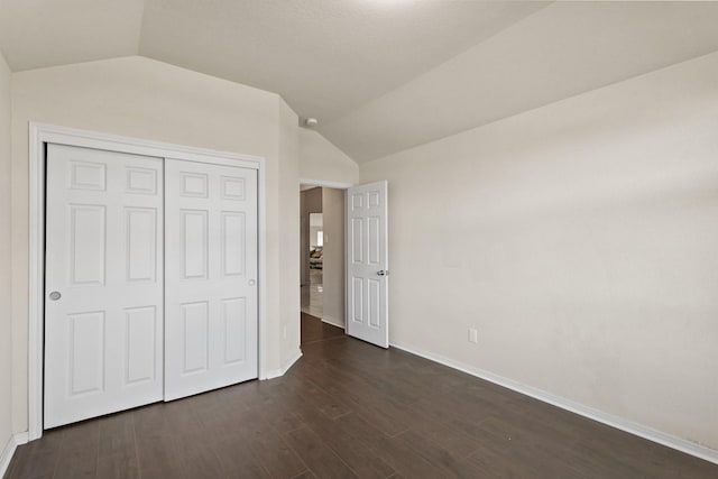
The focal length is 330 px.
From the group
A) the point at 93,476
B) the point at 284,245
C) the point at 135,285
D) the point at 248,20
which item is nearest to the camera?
the point at 93,476

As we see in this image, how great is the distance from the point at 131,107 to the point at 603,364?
404 centimetres

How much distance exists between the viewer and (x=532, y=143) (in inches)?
112

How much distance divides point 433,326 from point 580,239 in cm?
175

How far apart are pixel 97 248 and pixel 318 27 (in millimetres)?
2247

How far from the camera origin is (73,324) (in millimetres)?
2393

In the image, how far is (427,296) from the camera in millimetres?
3805

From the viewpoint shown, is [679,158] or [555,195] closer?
[679,158]

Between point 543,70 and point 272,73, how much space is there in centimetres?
216

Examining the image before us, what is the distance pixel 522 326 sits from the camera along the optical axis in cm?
293

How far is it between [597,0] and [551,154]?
3.56ft

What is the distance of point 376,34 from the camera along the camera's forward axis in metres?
2.33

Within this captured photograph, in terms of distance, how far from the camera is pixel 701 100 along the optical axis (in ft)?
6.70

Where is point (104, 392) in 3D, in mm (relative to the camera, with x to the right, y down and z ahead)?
(-1895, 1138, 2486)

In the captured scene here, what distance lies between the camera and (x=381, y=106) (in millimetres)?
3453

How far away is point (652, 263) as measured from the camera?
87.7 inches

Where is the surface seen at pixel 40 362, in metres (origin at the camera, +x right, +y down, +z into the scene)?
(-2.16, 0.84, 2.27)

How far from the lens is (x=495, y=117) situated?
10.1 feet

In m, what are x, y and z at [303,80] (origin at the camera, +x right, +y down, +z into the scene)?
(-0.50, -1.43, 2.99)

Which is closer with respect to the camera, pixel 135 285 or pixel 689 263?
pixel 689 263

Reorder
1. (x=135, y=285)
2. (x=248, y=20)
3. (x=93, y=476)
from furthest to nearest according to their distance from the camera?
1. (x=135, y=285)
2. (x=248, y=20)
3. (x=93, y=476)

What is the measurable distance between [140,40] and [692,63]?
3.68m

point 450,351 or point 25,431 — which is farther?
point 450,351
